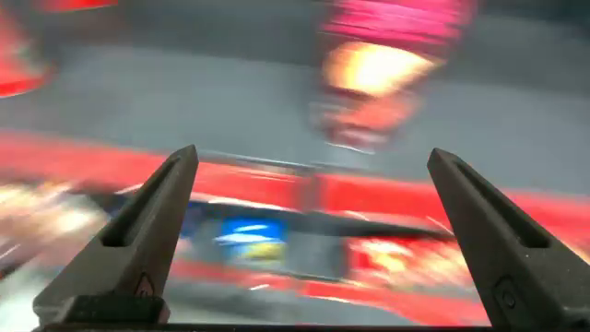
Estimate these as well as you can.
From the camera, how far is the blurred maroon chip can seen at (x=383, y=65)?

about 8.3in

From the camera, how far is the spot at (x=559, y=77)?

about 13.5in

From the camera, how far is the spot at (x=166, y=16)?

about 15.7in

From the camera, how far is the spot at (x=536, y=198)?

about 10.2in

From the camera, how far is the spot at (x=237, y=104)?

about 12.3in

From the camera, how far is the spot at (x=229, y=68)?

about 13.5in

